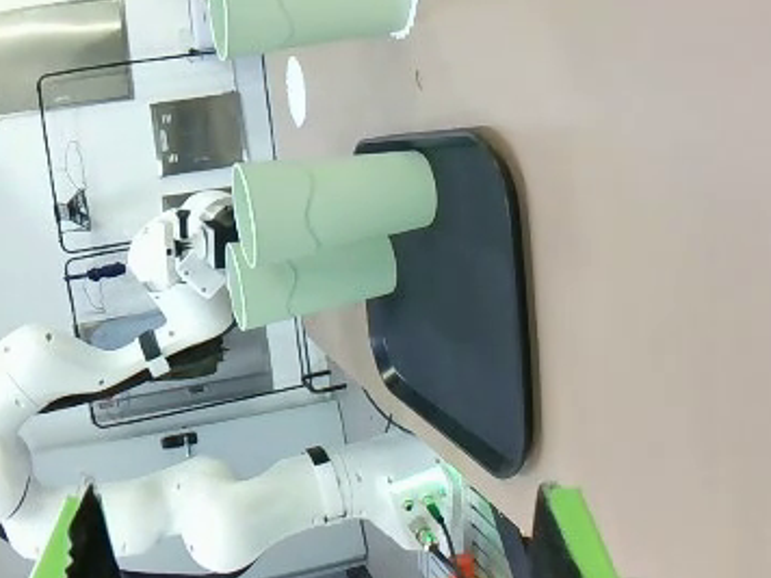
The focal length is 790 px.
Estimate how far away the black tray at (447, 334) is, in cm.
66.8
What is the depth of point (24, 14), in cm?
396.0
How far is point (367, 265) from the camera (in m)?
0.760
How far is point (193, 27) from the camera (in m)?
4.208
